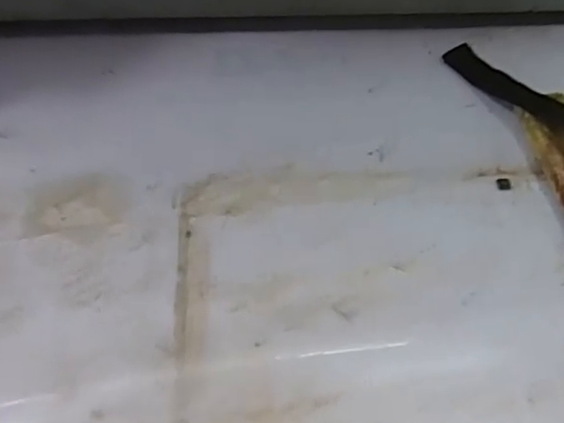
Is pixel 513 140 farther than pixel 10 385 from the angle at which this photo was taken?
Yes

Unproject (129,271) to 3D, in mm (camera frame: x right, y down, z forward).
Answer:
(-84, 33, 355)

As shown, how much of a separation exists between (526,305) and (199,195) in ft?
0.657

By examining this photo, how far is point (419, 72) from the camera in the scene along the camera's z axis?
1.392ft

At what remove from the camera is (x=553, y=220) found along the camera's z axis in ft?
1.196

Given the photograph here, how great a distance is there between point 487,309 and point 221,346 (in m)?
0.145

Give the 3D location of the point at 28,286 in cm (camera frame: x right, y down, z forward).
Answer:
(-13.7, 4.1, 35.4)

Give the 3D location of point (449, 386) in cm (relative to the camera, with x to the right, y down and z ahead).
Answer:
(8.6, 9.0, 31.5)

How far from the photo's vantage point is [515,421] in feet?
1.002

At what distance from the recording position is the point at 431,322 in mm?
330

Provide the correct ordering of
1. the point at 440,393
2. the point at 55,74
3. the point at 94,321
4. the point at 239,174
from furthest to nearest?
the point at 55,74
the point at 239,174
the point at 94,321
the point at 440,393

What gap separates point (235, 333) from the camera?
1.097 ft

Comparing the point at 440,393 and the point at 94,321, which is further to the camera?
the point at 94,321

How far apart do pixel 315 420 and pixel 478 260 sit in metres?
0.128

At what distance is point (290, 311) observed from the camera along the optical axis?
338 millimetres

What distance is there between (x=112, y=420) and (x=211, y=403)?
47 millimetres

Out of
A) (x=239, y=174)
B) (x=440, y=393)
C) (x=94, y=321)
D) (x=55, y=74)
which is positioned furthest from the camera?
(x=55, y=74)

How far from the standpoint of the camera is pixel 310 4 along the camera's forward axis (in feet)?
1.294

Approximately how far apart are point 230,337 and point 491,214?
17.1 centimetres

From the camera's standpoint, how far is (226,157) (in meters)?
0.391

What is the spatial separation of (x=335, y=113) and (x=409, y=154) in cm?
5.7

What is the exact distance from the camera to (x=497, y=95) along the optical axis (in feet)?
1.342
